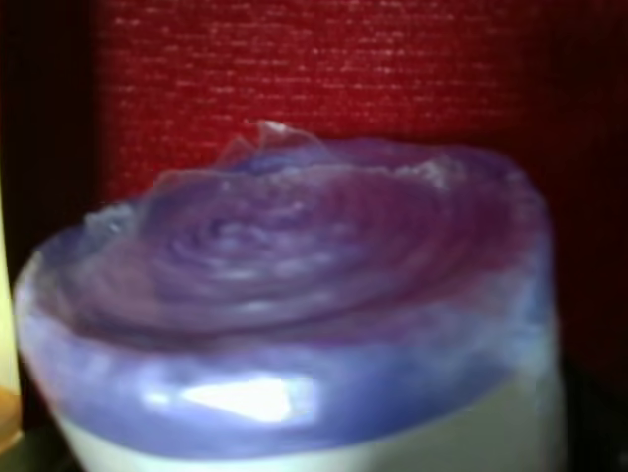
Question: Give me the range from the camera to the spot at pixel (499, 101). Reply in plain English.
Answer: It's roughly 10.8 cm from the lens.

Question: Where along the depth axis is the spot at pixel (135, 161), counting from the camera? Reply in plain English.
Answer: Maybe 10.9 cm.

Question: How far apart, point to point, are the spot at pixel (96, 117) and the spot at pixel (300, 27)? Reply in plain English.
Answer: 3.8 cm

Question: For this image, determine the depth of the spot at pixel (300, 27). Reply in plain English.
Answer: 10.2 cm or so.

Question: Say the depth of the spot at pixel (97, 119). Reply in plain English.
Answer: That's 10.6 cm.

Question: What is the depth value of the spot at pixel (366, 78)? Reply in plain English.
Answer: Maybe 10.6 cm.

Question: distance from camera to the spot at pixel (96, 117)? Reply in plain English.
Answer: I'd say 10.6 cm.

